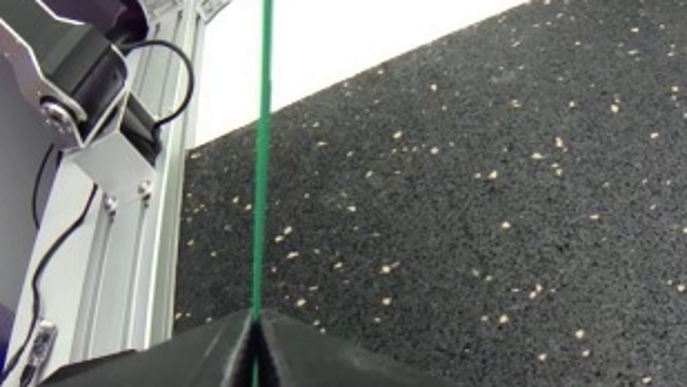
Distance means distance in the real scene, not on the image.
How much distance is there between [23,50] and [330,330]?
0.309 m

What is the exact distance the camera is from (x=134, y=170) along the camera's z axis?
0.414 meters

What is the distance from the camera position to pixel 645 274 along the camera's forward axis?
234mm

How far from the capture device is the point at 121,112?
400mm

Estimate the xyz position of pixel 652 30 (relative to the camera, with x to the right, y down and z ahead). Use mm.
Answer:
(251, -125, 333)

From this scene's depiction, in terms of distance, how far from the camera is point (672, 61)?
30.7cm

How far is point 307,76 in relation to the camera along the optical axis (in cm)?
48.7

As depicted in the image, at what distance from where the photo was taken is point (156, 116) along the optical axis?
49.8 cm

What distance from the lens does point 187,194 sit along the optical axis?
1.408 ft

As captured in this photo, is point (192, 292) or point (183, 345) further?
point (192, 292)

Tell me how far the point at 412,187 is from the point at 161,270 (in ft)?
0.638

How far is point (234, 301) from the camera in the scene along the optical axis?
1.092 feet

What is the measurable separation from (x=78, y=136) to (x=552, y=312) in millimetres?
364

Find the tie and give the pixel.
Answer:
(265, 78)

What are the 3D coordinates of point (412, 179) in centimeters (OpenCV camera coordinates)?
(4.7, -1.0, 34.1)

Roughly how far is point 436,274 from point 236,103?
1.014 feet

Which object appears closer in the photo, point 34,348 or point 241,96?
point 34,348

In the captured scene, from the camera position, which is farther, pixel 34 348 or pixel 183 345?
pixel 34 348
